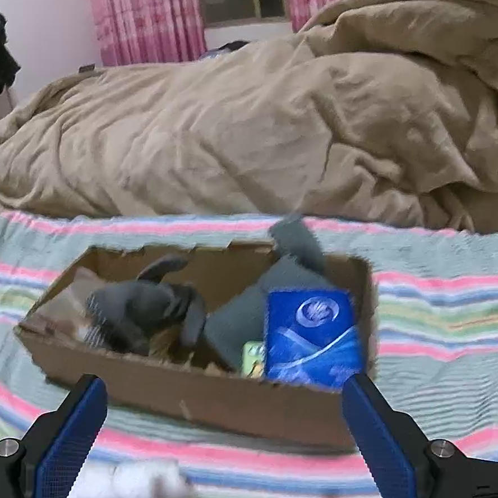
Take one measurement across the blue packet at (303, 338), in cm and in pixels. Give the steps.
Real size ≈ 5.7 cm
Edge pixels: (265, 338), (359, 338)
Size in the image = 359 - 265 = 94 px
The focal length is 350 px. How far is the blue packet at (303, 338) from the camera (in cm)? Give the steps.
Distance = focal length · real size / size in the image = 350 · 5.7 / 94 = 21.2 cm
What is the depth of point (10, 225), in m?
0.443
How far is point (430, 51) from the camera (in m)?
0.285
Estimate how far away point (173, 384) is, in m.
0.196
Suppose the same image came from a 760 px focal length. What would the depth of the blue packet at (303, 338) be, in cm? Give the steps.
Distance = focal length · real size / size in the image = 760 · 5.7 / 94 = 46.1 cm
